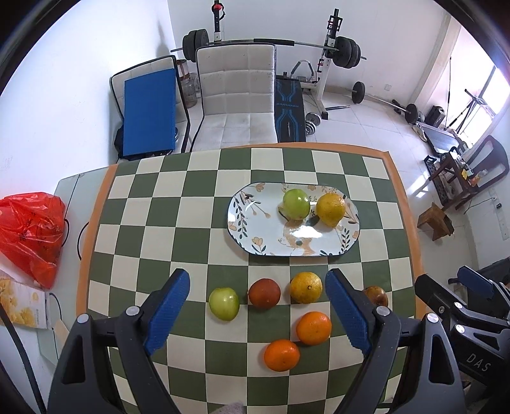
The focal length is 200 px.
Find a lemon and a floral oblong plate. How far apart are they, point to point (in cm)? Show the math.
Lemon: pixel (330, 209), depth ≈ 35.7 cm
Floral oblong plate: pixel (259, 229), depth ≈ 39.6 cm
Gap in the image plane ≈ 14.2 cm
Depth gap = 39.6 - 35.7 = 3.9 cm
Distance = √(gap in the image plane² + depth gap²) = √(14.2² + 3.9²) = 14.7 cm
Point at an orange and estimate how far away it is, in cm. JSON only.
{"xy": [282, 354], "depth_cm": 26.3}
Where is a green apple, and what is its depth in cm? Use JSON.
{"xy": [223, 299], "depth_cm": 30.0}
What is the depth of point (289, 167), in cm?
47.1
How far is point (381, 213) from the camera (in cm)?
42.3
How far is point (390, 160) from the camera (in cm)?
49.8
